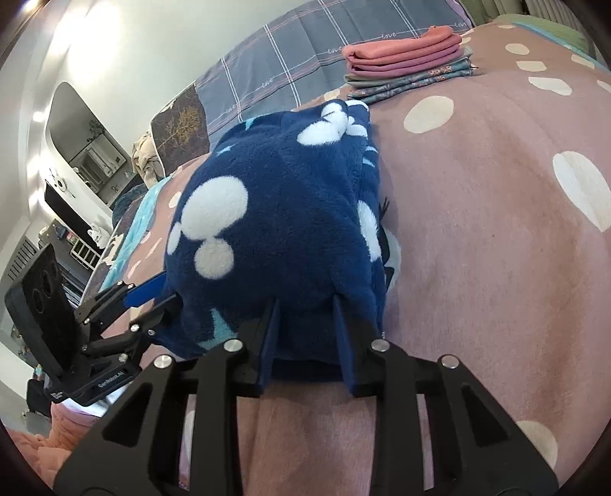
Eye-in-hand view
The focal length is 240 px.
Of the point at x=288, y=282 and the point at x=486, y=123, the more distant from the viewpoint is the point at x=486, y=123.
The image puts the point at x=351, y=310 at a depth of 101 mm.
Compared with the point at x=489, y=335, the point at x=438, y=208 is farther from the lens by 61 mm.
